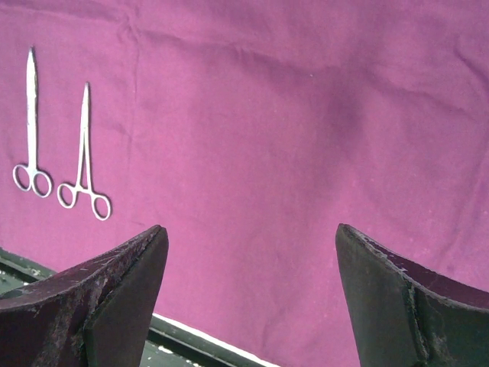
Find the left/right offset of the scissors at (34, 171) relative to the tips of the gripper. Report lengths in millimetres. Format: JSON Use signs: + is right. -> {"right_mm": -250}
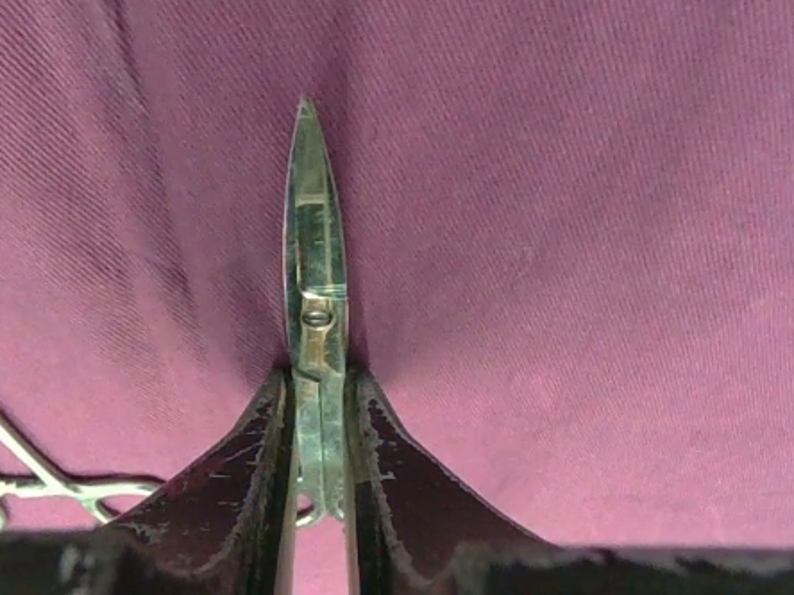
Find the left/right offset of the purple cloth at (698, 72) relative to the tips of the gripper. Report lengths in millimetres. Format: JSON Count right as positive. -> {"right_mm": 48}
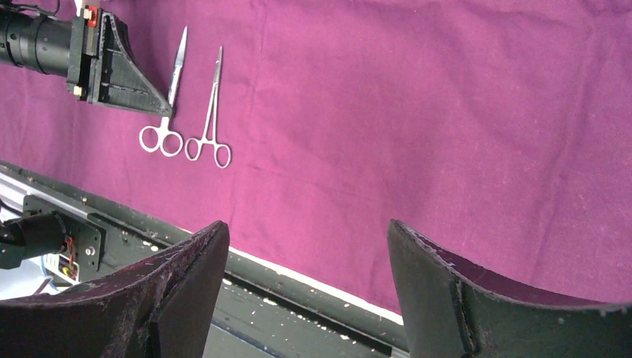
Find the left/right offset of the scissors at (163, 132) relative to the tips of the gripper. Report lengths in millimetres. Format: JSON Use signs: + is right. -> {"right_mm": -194}
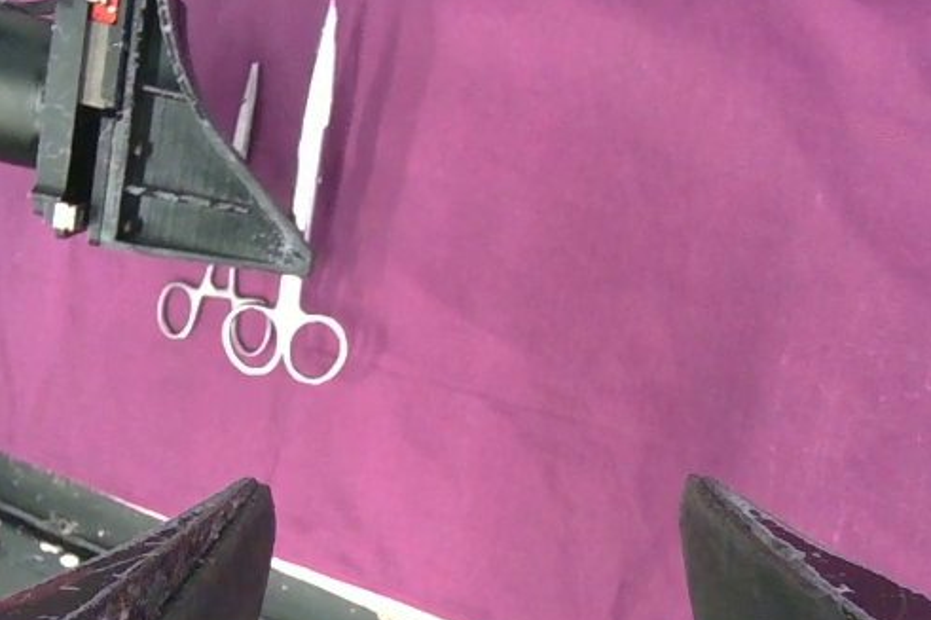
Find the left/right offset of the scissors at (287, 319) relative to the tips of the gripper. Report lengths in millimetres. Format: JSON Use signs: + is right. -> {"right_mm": -96}
